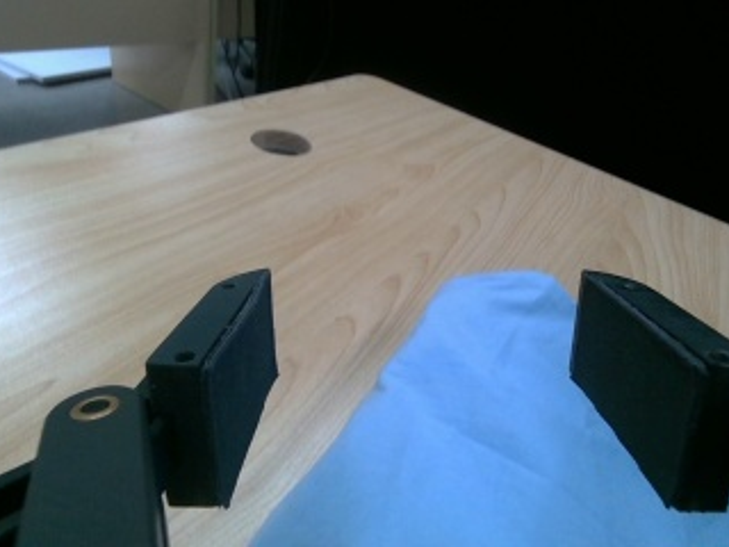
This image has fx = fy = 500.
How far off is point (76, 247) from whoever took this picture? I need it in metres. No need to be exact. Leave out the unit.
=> 0.26
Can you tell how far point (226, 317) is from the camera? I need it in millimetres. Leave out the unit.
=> 82
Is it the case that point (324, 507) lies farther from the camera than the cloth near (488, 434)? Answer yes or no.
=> No.
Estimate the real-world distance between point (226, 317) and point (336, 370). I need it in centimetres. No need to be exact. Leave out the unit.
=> 15
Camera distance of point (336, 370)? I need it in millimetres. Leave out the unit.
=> 226
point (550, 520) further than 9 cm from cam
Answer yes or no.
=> Yes.
